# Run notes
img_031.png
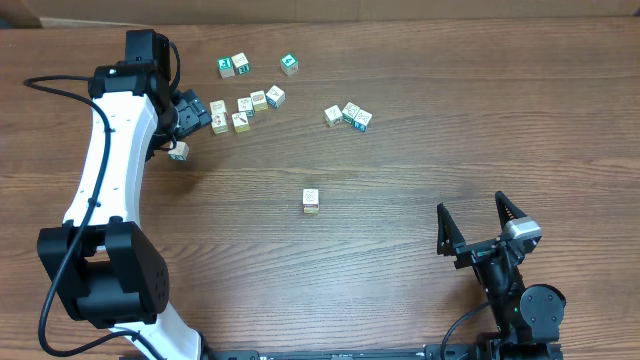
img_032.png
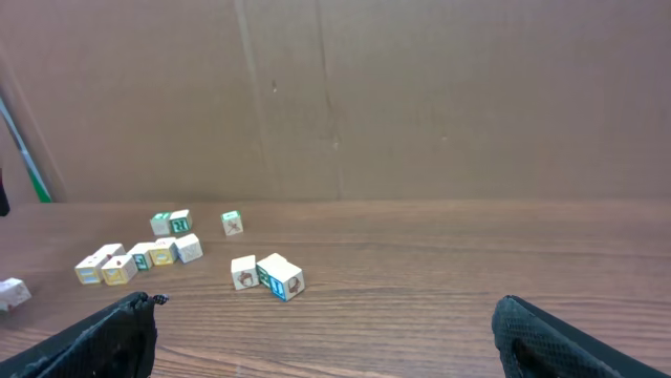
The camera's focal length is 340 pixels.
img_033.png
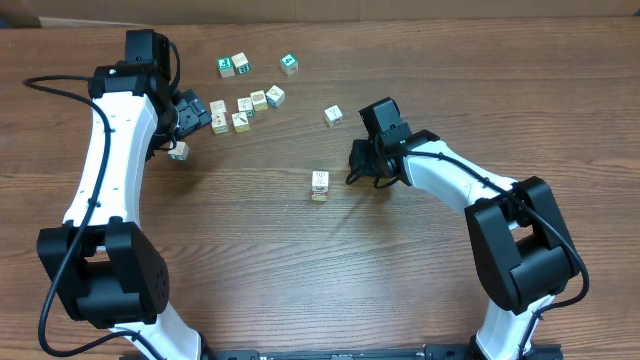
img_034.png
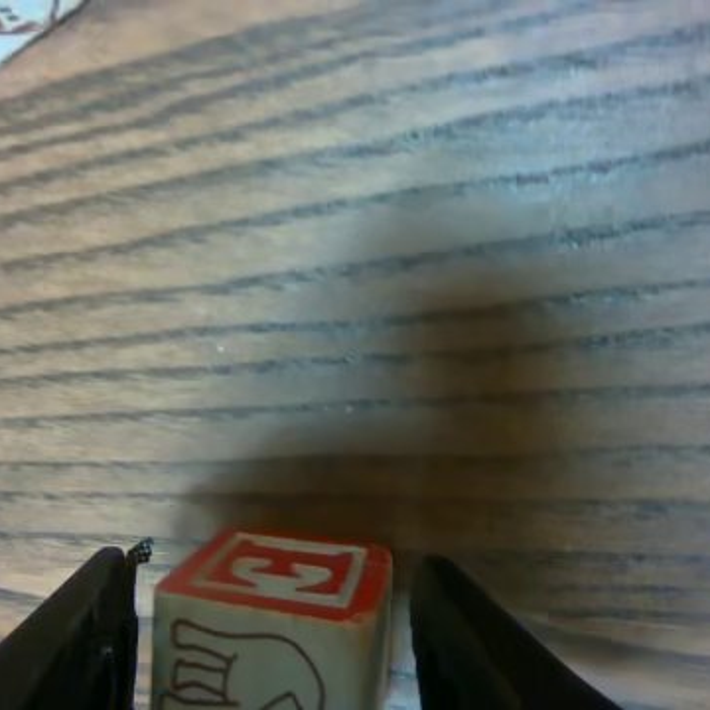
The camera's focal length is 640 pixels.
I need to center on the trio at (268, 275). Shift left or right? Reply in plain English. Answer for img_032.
Left for the trio at (268, 275).
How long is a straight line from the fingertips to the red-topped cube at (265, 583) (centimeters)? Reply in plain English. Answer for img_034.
Around 1 centimeter to the red-topped cube at (265, 583).
